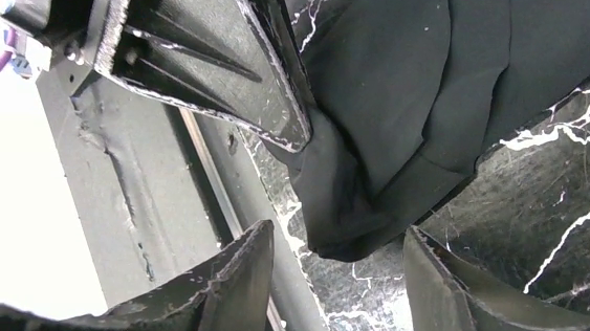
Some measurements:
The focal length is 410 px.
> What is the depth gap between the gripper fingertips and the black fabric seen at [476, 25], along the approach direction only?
Roughly 6.8 centimetres.
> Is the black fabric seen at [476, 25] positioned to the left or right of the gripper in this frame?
Right.
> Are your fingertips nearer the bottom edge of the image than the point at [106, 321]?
No.
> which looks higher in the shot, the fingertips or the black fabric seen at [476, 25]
The black fabric seen at [476, 25].
